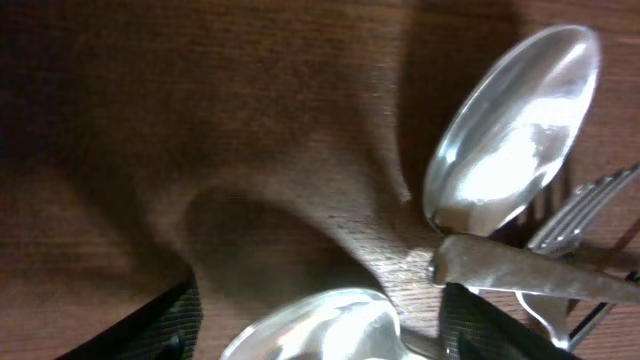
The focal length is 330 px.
Query: whats the distance gripper tips -> the metal fork seen at (556, 240)
Roughly is fine.
Result: 3 inches
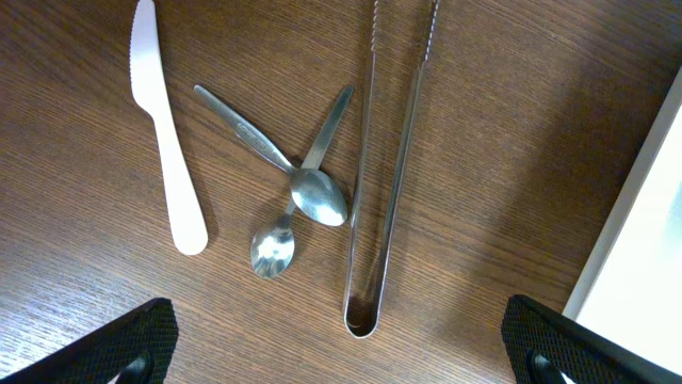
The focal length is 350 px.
Query: whats the distance gripper tips -> the slim metal utensil handle seen at (360, 331)
Roughly is fine.
Result: 6 inches
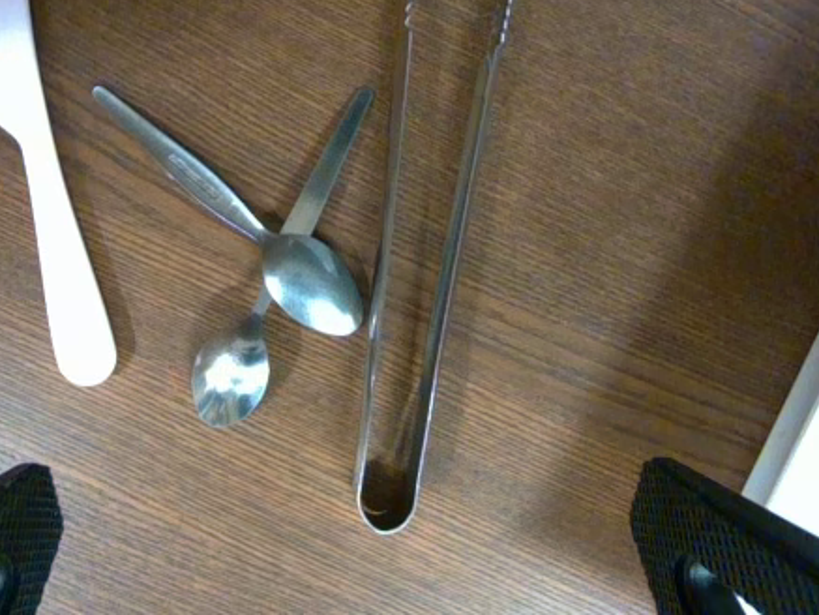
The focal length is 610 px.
Query: whats the distance gripper tips -> the long metal handle seen at (201, 182)
Roughly is fine.
Result: 6 inches
